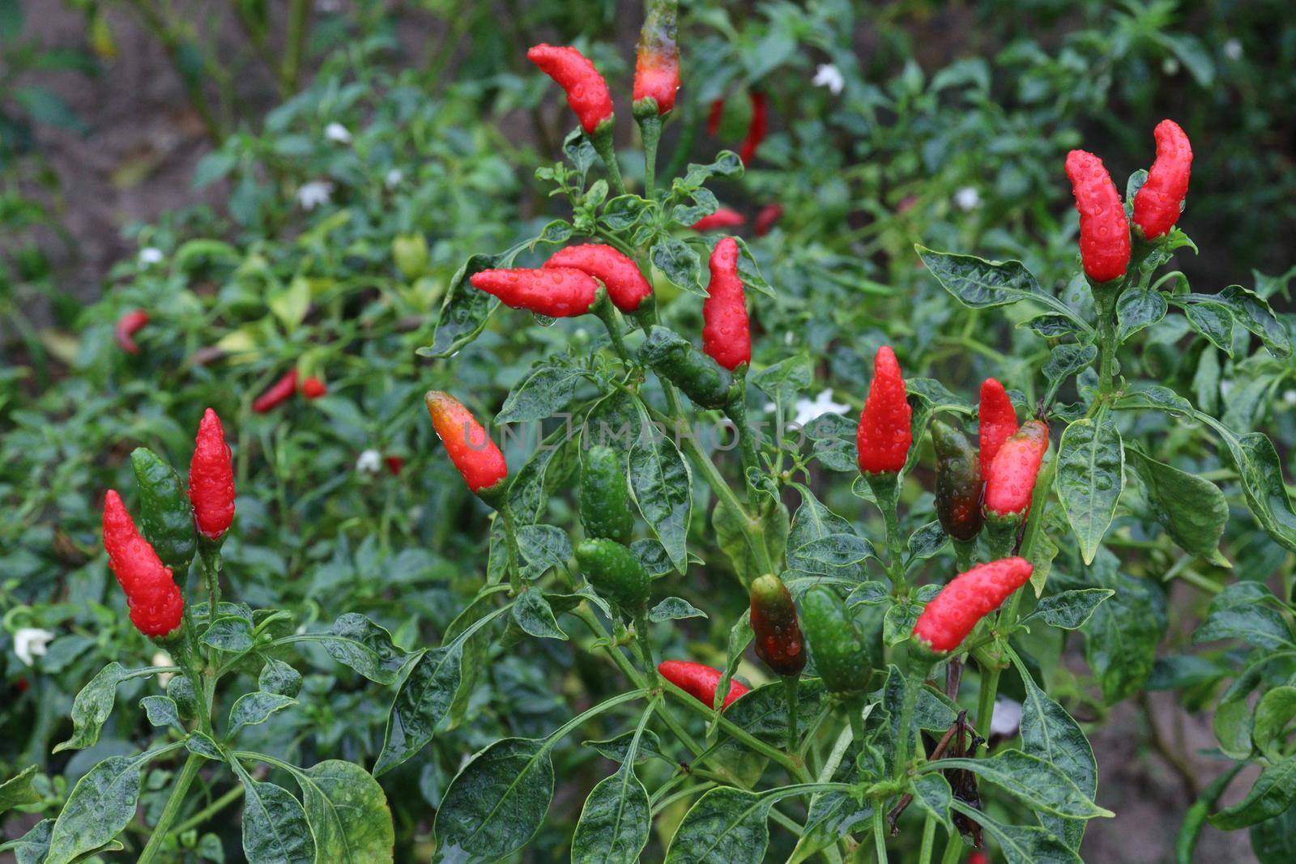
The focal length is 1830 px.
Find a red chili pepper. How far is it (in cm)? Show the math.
Location: (140, 572)
Edges: (108, 491), (168, 634)
Size in the image = sqrt((168 - 108)**2 + (634 - 491)**2) = 155 px
True size ~ 3.9 cm
Distance = focal length * true size / size in the image = 1830 * 3.9 / 155 = 46.0 cm
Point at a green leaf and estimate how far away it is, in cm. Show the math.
Location: (1030, 783)
Edges: (930, 762), (1114, 814)
Size in the image = sqrt((1114 - 930)**2 + (814 - 762)**2) = 191 px
True size ~ 4.6 cm
Distance = focal length * true size / size in the image = 1830 * 4.6 / 191 = 44.1 cm
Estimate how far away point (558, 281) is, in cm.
46.8
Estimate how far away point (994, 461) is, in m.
0.466
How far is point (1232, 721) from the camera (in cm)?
57.3
